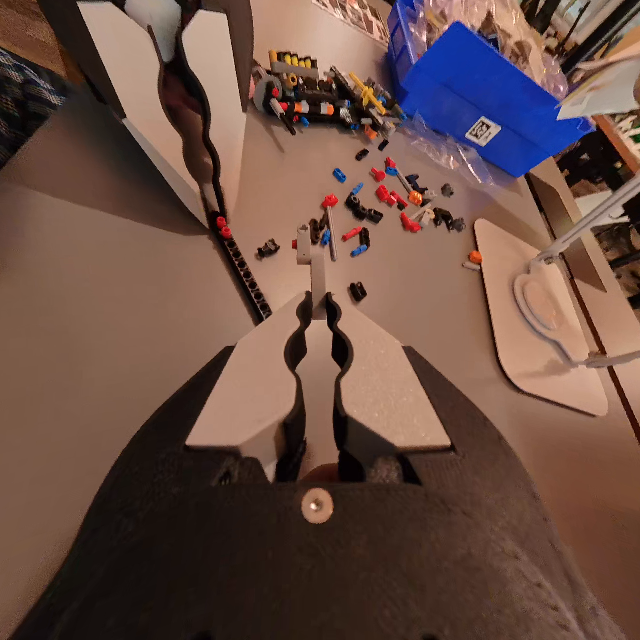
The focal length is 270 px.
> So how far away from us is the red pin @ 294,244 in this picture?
15.6 cm.
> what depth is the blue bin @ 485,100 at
36.3 cm.
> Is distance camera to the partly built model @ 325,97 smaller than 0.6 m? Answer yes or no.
Yes.
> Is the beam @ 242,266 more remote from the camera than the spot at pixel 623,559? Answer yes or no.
No.
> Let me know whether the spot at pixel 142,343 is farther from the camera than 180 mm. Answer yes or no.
No.
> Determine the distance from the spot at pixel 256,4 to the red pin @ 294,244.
39.8 cm.
